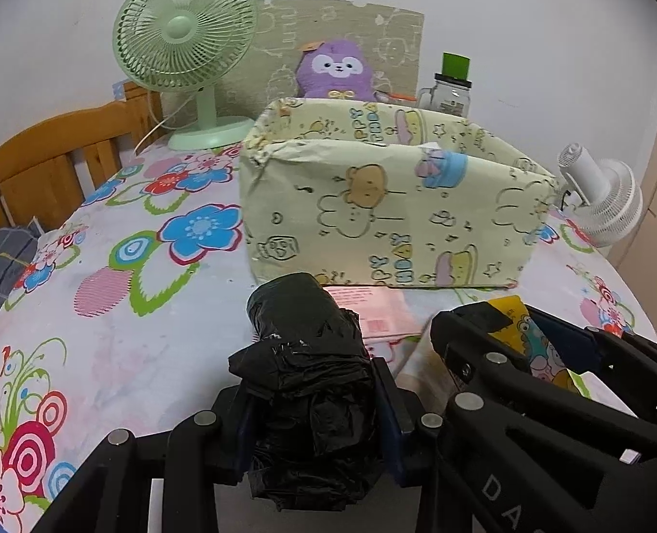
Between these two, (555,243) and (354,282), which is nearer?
(354,282)

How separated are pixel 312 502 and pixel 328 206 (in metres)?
0.132

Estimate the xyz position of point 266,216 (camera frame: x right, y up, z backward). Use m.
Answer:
(-0.031, 0.026, -0.149)

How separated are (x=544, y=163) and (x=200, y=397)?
3.146 feet

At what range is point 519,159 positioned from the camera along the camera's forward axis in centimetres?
18.0

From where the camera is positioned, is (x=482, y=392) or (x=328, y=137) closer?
(x=482, y=392)

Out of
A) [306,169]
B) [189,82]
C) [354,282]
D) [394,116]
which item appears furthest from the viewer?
[189,82]

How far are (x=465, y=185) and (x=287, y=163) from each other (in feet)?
0.305

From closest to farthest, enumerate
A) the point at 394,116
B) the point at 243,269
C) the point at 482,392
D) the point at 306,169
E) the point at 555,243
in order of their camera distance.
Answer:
the point at 482,392 < the point at 306,169 < the point at 243,269 < the point at 394,116 < the point at 555,243

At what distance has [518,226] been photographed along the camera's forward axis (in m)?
0.163

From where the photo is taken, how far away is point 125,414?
0.116 meters

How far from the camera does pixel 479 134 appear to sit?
231 mm

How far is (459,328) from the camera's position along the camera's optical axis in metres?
0.107

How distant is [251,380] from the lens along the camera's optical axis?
8.5 centimetres

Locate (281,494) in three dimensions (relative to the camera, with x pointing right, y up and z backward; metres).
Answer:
(-0.014, -0.073, -0.074)

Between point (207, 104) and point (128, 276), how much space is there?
384 millimetres

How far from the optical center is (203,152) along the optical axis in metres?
0.413

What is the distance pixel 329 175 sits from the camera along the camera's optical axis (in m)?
0.136

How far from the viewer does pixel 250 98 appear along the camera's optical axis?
1.781 feet

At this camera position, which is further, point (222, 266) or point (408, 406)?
point (222, 266)

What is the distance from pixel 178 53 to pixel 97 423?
1.413ft

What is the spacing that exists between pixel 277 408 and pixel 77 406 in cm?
13.6

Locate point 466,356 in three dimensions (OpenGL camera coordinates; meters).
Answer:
(0.048, -0.030, -0.091)
